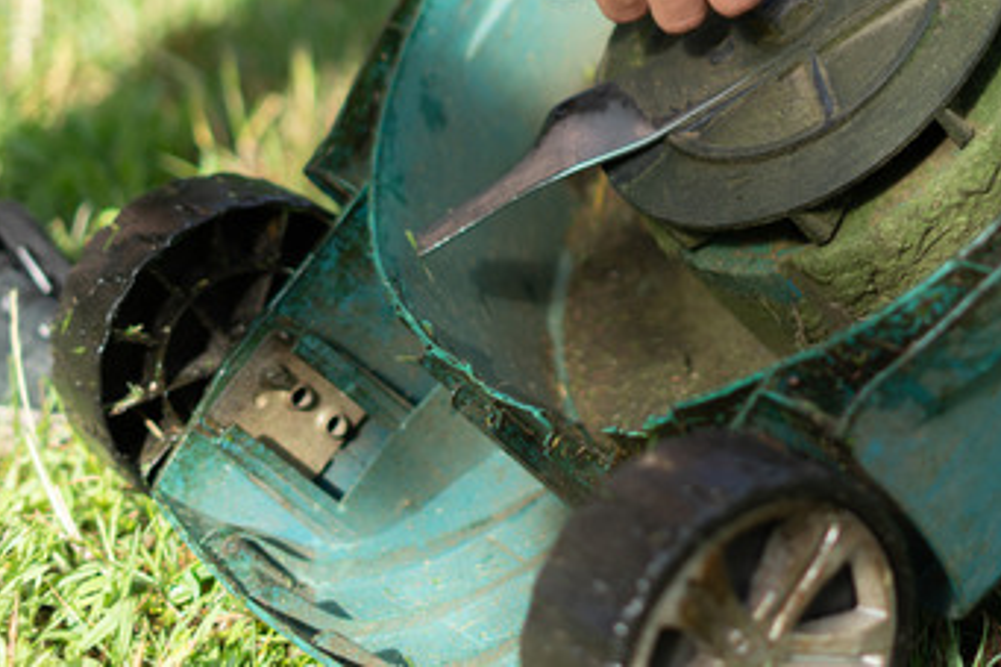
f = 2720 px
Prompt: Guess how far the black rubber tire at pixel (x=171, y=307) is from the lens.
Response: Roughly 41.9 inches.

